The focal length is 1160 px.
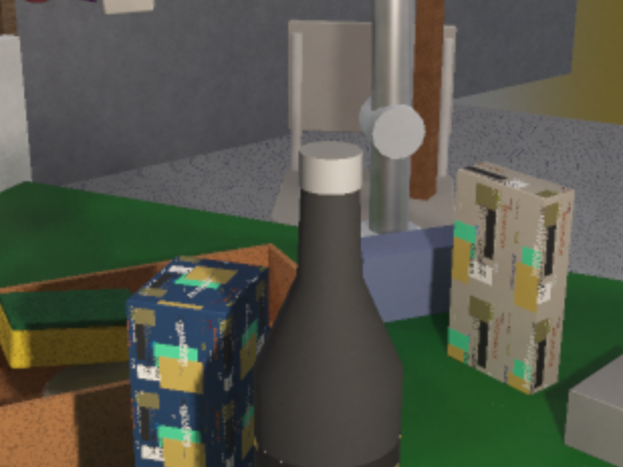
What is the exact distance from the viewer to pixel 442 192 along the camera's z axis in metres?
2.897

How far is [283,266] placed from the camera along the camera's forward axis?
1.020 m

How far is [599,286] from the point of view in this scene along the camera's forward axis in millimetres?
1149

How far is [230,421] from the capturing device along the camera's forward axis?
67.1 centimetres

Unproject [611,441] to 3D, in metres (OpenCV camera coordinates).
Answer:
(0.220, 0.153, 0.838)

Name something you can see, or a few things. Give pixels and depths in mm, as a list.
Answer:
- bottle (327, 457): 565 mm
- box (196, 417): 673 mm

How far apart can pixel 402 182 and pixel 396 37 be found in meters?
0.148

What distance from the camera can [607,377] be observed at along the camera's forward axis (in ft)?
2.853

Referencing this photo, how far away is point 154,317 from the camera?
65.8cm

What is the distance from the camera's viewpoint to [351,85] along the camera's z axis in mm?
2967

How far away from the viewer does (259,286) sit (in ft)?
2.271

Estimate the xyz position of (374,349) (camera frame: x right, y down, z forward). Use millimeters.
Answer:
(31, 56, 564)
